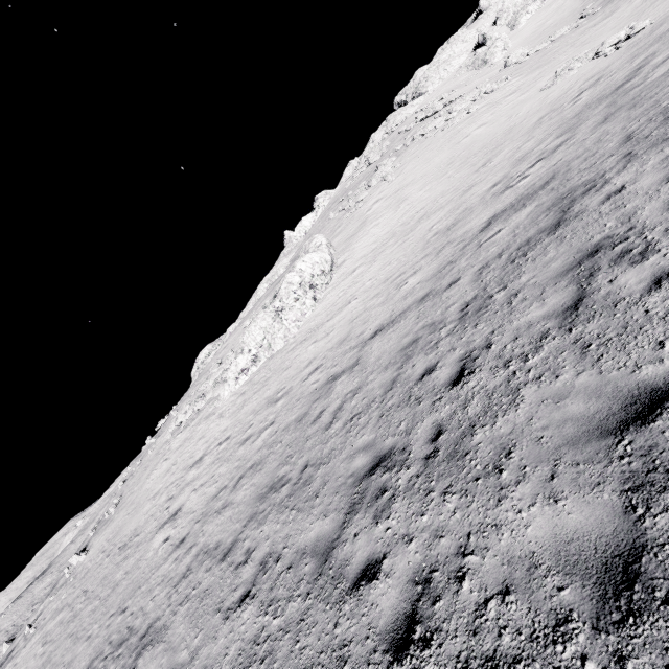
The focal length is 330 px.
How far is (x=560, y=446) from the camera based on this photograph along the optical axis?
12.8ft

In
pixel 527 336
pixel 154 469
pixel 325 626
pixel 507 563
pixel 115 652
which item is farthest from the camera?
pixel 154 469

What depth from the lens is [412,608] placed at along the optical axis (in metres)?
3.77

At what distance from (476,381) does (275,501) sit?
5.73 meters

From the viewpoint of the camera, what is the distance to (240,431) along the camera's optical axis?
15188 millimetres

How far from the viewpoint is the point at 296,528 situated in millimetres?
6777

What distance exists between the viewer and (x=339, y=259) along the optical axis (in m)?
24.5

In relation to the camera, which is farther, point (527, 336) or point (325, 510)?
point (325, 510)

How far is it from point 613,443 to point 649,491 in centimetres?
60

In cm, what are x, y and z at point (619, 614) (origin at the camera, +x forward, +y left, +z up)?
(254, -216, -212)

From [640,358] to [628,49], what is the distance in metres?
23.5

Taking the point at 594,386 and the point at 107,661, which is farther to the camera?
the point at 107,661

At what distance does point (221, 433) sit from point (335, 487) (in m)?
11.9

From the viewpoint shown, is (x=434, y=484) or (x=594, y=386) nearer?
(x=594, y=386)

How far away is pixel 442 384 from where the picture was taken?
265 inches

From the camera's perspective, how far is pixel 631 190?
23.5ft

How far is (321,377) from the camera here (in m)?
12.8

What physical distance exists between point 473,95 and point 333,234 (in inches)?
756

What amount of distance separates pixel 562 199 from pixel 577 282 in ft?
16.1

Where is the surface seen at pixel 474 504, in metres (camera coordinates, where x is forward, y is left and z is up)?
(4.16, -1.74, -2.11)

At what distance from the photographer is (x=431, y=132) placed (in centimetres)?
3231

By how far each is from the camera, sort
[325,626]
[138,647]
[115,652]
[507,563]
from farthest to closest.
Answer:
[115,652] > [138,647] > [325,626] > [507,563]

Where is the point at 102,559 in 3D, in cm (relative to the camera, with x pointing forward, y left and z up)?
(1652, 1143, -1112)
